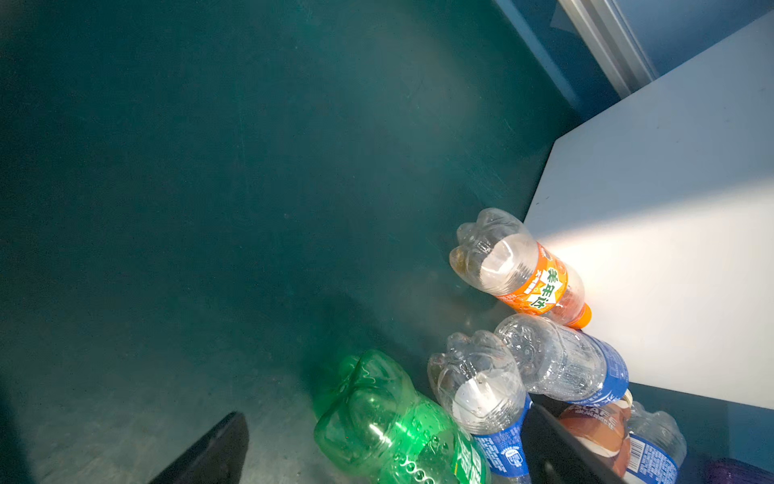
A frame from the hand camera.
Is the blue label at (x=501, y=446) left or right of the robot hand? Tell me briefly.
Right, I think.
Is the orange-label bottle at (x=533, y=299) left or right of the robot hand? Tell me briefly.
Right, I think.
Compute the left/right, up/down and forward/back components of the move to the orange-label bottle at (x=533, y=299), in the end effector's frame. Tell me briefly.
It's 12.4 cm right, 4.0 cm down and 11.8 cm forward.
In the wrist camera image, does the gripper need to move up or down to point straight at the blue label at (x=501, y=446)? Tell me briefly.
Camera frame says down.
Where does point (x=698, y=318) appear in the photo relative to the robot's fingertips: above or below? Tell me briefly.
Point (x=698, y=318) appears above the robot's fingertips in the photo.
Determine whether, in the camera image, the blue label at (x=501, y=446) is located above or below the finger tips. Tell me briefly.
In the camera image, the blue label at (x=501, y=446) is below the finger tips.
